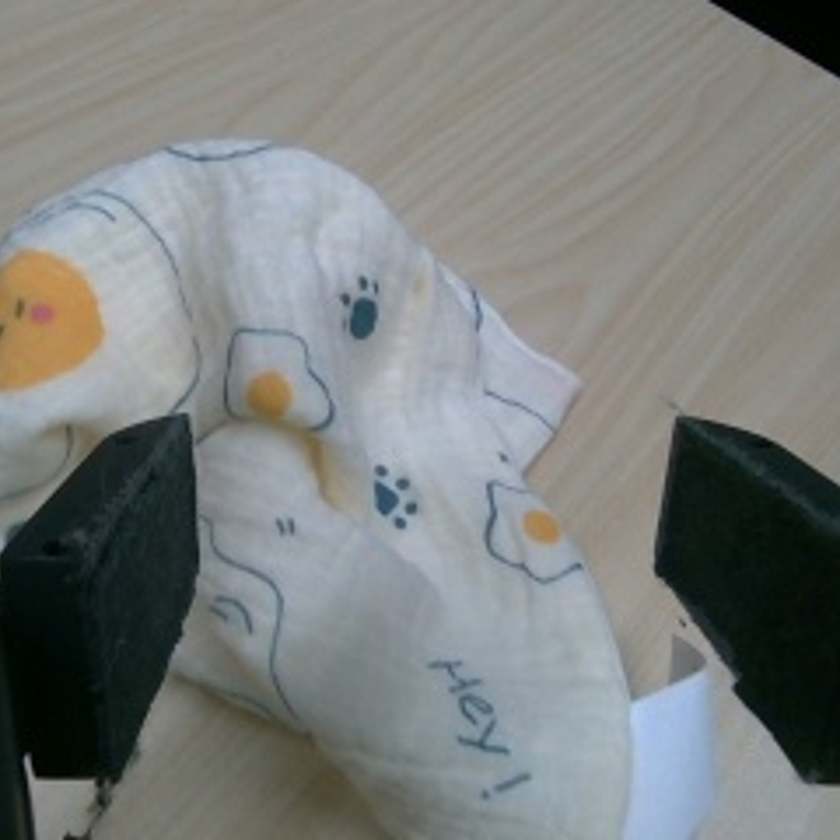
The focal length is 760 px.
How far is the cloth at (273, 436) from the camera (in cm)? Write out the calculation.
True size ≈ 16.7 cm
Endpoints: (2, 248), (629, 683)
Apparent size = √((629 − 2)² + (683 − 248)²) = 763 px
Depth = focal length × true size / apparent size = 760 × 16.7 / 763 = 16.6 cm
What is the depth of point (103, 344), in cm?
16.3
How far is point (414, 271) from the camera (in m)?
0.199
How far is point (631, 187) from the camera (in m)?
0.291
